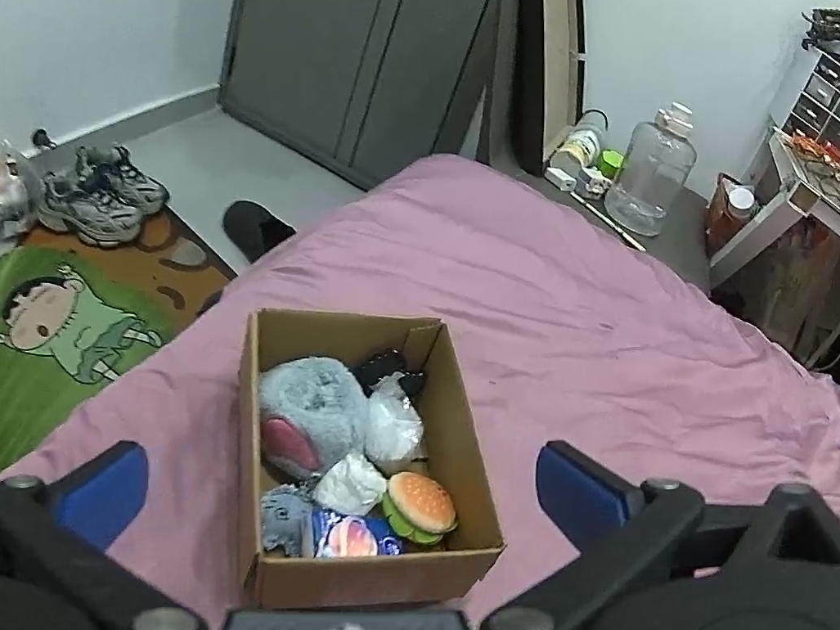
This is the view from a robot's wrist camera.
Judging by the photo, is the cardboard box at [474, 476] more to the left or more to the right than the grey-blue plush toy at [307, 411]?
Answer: Right.
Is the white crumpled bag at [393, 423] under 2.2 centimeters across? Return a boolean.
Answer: False
